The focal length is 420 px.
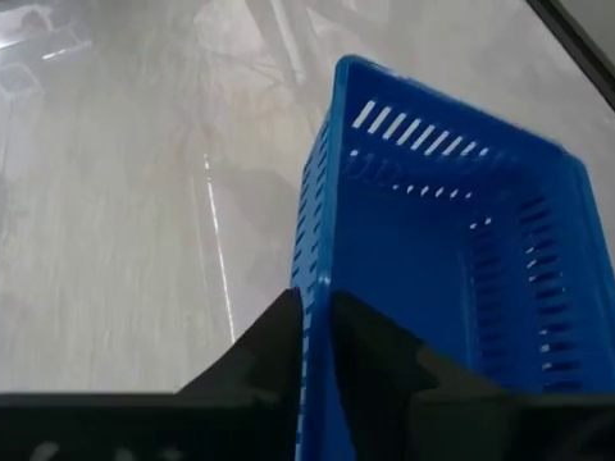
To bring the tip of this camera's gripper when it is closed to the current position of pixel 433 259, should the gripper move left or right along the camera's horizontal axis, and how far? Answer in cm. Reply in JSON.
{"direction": "right", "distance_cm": 6.2}

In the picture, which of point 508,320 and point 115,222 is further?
point 115,222

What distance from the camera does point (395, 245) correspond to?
0.211 m

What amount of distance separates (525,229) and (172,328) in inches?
8.01

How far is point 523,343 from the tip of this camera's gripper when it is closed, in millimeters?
123

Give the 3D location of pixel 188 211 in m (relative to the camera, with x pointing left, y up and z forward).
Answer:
(0.087, 0.013, 0.297)

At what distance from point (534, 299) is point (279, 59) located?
280 millimetres

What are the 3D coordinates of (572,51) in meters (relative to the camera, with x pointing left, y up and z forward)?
(-0.197, 0.134, 0.323)

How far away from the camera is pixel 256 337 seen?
2.95 inches

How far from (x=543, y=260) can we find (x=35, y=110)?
41.2 centimetres

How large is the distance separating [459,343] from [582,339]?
0.052m

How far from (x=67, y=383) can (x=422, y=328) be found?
20.7 cm

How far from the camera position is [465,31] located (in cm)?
35.1

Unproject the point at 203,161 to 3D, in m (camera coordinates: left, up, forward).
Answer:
(0.081, 0.053, 0.317)

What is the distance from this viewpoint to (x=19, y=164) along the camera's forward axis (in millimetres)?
333

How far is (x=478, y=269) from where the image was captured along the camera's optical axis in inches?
8.68

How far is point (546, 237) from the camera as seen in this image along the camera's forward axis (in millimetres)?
192

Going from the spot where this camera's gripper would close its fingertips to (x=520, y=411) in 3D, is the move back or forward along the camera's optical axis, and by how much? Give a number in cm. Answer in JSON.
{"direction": "back", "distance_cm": 7.4}

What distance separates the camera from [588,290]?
169 millimetres

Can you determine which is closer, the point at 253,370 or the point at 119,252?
the point at 253,370

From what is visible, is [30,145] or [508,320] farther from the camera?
[30,145]

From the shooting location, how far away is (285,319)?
0.084 m

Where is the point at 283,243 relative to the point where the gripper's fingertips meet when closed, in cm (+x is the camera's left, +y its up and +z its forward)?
(1.9, 1.1, 16.6)

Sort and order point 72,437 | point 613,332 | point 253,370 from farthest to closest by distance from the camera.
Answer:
point 613,332
point 253,370
point 72,437

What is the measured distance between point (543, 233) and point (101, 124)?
1.098 feet

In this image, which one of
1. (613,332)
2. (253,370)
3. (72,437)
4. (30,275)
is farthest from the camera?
(30,275)

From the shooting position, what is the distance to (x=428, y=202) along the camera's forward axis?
9.06 inches
